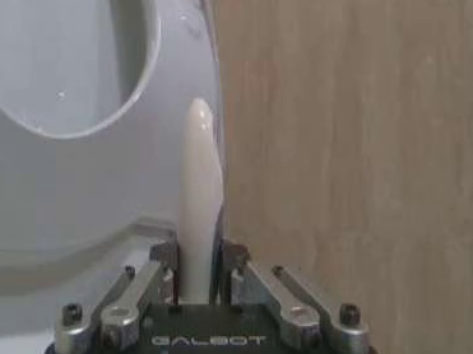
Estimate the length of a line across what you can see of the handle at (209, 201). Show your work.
Real span ≈ 1.8 cm
Opposite edges: (183, 200), (224, 202)
Apparent span = √((224 − 183)² + (202 − 200)²) = 41 px
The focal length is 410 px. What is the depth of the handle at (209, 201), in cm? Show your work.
Depth = focal length × real span / apparent span = 410 × 1.8 / 41 = 18.0 cm
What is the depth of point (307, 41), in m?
0.728
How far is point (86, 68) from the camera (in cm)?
39.9
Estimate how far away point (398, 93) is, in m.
0.610
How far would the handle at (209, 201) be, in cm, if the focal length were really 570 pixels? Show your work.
Depth = focal length × real span / apparent span = 570 × 1.8 / 41 = 25.0 cm
